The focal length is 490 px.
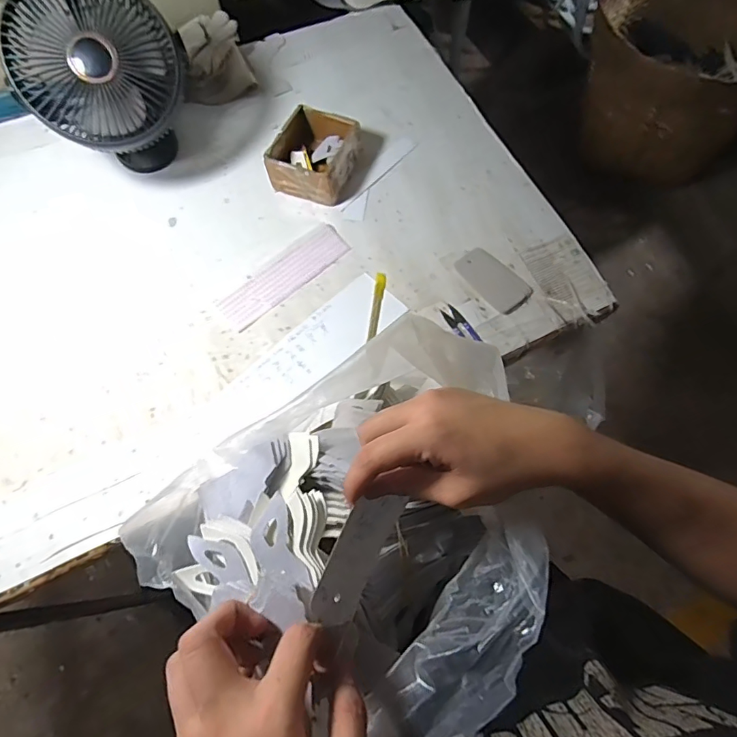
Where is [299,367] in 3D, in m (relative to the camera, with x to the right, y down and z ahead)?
(-0.092, -0.002, 0.658)

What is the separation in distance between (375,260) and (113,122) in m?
0.392

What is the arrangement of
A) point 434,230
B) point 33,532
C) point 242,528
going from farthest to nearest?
1. point 434,230
2. point 33,532
3. point 242,528

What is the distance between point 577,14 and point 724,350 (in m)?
1.423

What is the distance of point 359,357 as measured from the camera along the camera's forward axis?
343mm

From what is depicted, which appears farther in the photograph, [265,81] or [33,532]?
[265,81]

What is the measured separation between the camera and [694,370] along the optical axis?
154.3cm

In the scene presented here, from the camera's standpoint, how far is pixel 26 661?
4.327ft

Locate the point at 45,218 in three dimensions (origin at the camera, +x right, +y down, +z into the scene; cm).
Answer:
(-48.6, -22.6, 75.6)

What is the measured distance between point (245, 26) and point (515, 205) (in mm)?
955

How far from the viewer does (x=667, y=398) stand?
1571mm

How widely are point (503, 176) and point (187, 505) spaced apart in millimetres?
672

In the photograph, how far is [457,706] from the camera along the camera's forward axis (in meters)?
0.299

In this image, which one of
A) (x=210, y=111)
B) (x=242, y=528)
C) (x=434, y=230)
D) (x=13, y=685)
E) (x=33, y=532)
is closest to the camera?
(x=242, y=528)

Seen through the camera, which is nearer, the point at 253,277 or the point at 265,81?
the point at 253,277

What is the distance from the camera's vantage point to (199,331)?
2.206 ft

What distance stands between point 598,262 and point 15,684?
2.295m

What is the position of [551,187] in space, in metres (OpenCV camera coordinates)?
(0.755, -0.745, 1.985)

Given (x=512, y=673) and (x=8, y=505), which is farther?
(x=8, y=505)

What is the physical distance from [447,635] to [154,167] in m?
0.791

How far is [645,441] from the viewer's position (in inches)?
61.58

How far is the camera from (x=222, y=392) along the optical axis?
64.4cm

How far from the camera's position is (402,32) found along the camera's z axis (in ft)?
3.006
